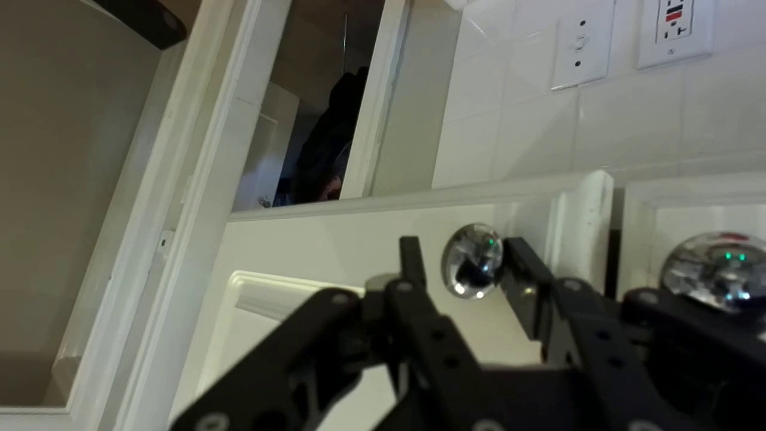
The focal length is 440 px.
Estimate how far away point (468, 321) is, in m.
0.19
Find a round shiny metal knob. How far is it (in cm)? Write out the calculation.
Location: (471, 258)
Opposite edges: (470, 299), (474, 224)
Size in pixels = √((474 − 470)² + (299 − 224)²) = 75 px
Physical size ≈ 3.1 cm
Depth = focal length × physical size ÷ size in pixels = 440 × 3.1 ÷ 75 = 18.2 cm
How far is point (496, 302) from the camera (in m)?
0.18
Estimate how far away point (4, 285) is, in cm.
230.3
